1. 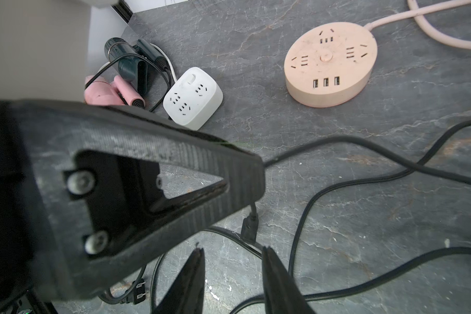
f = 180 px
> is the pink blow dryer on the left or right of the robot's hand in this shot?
left
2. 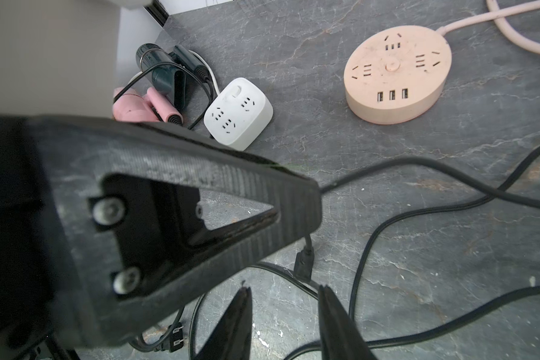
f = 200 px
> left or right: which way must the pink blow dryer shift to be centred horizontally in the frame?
right
